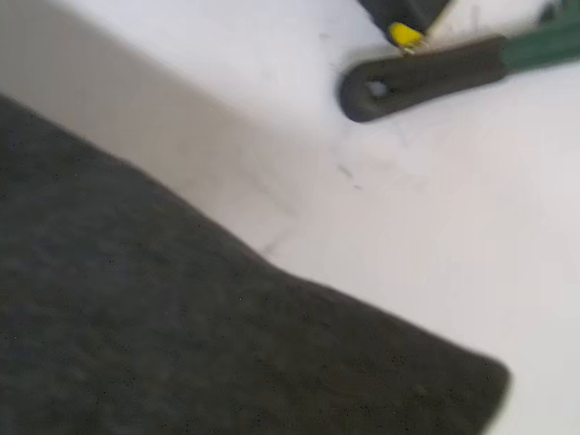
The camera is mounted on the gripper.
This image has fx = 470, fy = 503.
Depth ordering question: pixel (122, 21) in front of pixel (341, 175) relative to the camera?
yes
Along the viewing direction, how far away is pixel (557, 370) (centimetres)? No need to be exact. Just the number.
32
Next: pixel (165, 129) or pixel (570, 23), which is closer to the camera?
pixel (165, 129)
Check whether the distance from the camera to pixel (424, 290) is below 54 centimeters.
yes
